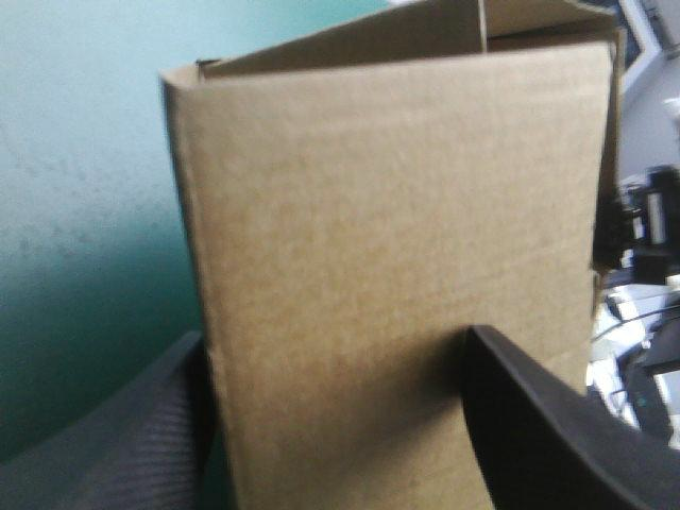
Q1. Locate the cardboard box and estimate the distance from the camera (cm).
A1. <393, 211>, 10.1cm

